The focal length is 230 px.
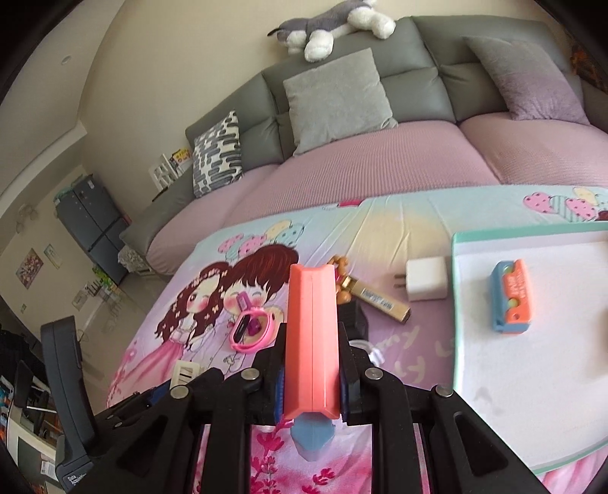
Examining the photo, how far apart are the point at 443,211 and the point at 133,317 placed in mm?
3252

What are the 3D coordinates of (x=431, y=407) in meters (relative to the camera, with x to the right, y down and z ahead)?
(0.043, 0.049, 0.063)

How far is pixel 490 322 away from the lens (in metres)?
0.16

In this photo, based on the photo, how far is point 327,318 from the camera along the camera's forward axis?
94 mm

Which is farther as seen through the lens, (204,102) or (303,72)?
(204,102)

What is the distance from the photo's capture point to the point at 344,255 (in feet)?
1.03

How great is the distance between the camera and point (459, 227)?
0.25 meters

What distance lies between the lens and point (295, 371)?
0.08 metres

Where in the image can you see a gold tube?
(376, 298)

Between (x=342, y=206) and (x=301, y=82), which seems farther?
(x=301, y=82)

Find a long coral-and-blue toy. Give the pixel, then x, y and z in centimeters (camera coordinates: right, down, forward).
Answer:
(312, 342), at (0.2, 2.9, 8.8)

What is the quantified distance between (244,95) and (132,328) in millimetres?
2719

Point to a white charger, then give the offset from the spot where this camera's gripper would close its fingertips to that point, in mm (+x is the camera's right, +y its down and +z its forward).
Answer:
[424,279], offset (112, -26, 79)

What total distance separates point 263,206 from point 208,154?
0.70 metres

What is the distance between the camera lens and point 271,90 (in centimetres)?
94.3

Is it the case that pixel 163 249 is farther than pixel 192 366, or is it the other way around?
pixel 163 249

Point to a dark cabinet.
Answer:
(95, 224)

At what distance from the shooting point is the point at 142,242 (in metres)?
1.15

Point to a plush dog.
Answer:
(326, 27)

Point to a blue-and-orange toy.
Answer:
(510, 298)

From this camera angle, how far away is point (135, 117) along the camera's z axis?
1.41 m

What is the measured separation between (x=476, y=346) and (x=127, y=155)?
120.72 inches

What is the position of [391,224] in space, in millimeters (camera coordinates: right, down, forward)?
(118, -63, 315)
